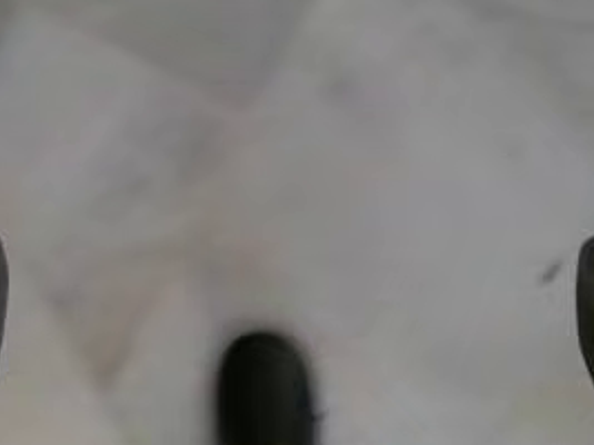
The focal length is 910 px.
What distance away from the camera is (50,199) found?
0.61m

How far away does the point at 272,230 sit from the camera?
621 mm

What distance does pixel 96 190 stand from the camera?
61.6 centimetres

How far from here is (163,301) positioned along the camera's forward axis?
61.4 cm

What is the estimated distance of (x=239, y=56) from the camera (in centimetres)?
62.6

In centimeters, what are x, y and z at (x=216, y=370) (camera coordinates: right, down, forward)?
(-5.5, 10.0, 61.1)

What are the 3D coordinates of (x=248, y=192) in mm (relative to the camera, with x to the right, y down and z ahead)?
(-35, -21, 621)

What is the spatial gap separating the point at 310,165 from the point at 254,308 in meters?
0.10

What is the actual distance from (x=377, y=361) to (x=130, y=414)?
17.1cm

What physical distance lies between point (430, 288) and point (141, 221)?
202mm

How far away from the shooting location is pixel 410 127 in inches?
24.73

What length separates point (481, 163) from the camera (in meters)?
0.63

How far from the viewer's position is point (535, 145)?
0.63m

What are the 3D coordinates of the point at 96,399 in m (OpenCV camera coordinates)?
(-0.136, 0.120, 0.608)

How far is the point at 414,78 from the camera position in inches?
24.82
